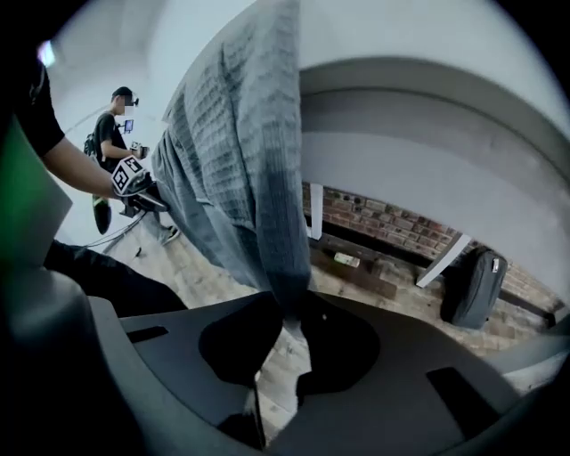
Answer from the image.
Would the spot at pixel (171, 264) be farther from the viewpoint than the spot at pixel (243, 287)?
yep
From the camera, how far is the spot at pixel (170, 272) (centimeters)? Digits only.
87.5
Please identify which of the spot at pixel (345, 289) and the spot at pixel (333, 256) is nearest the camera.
spot at pixel (345, 289)
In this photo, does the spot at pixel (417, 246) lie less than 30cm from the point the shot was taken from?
nope
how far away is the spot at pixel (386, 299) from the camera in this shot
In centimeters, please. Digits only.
59.8
